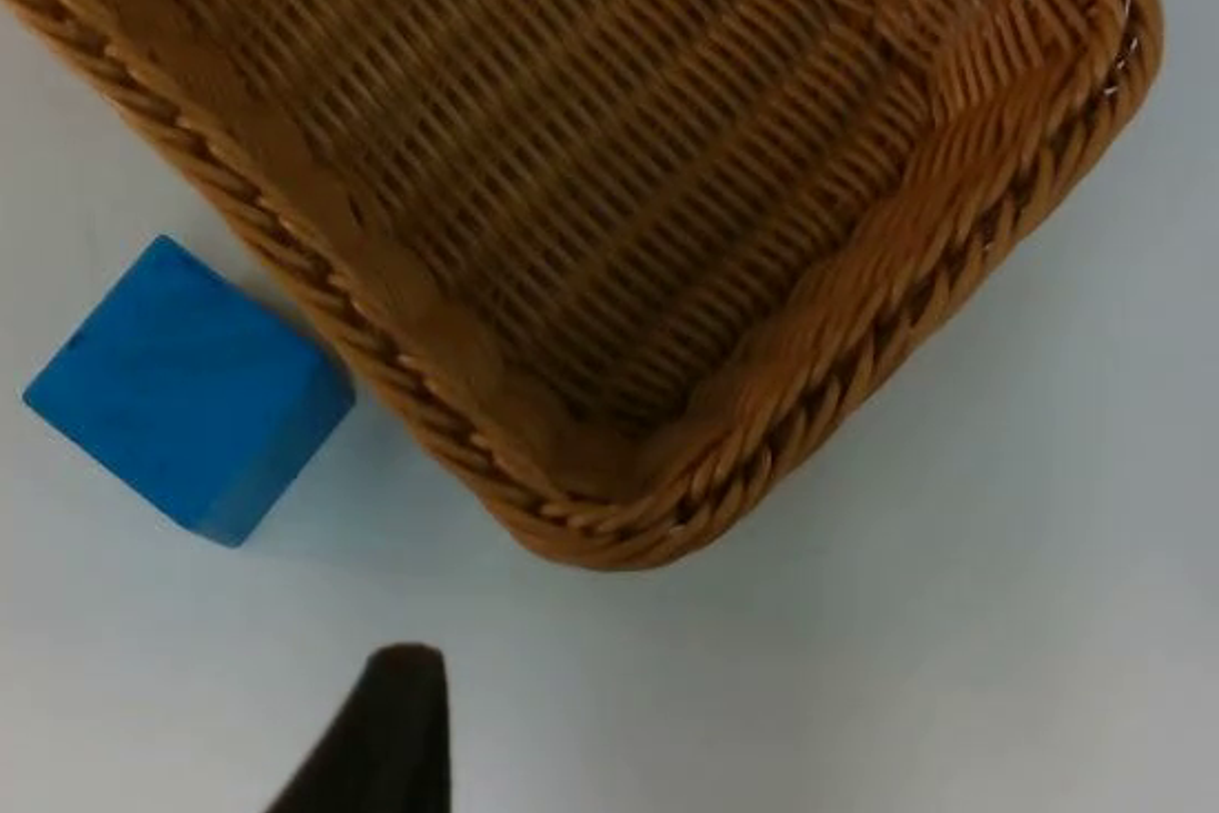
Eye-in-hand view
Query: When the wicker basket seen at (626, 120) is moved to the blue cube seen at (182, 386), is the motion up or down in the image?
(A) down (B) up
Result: A
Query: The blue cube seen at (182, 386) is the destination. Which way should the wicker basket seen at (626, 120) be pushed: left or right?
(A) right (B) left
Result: B
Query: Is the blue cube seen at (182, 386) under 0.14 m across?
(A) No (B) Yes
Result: B
